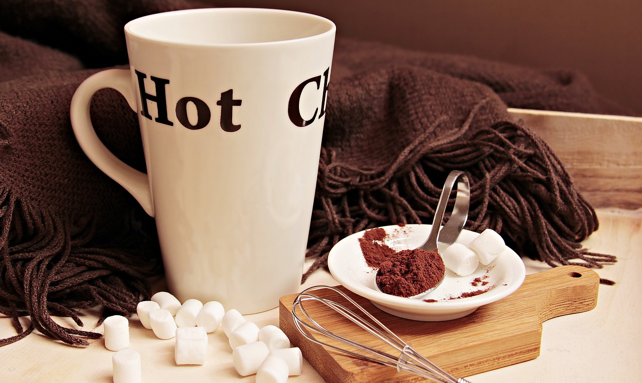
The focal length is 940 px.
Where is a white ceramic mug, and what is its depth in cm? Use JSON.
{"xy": [222, 144], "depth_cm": 37.2}
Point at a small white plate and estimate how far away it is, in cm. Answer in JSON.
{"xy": [445, 293], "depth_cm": 40.1}
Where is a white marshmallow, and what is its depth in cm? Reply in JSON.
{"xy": [488, 246], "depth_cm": 40.3}
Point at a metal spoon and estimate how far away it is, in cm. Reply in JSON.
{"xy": [452, 222], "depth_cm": 43.5}
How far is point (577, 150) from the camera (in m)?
0.506
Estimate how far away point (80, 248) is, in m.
0.417
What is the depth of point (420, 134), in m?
0.477
